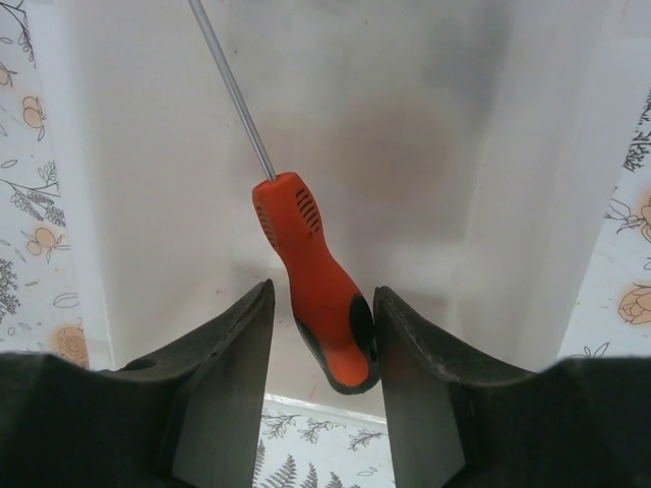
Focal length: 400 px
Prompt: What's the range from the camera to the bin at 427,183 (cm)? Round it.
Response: 15 cm

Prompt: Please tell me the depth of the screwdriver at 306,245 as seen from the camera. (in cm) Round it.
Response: 12 cm

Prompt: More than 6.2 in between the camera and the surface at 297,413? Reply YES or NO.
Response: YES

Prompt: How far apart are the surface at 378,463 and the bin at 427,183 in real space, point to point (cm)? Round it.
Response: 15 cm

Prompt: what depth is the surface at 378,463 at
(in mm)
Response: 213 mm

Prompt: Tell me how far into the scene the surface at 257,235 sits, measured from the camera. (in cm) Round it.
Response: 18 cm

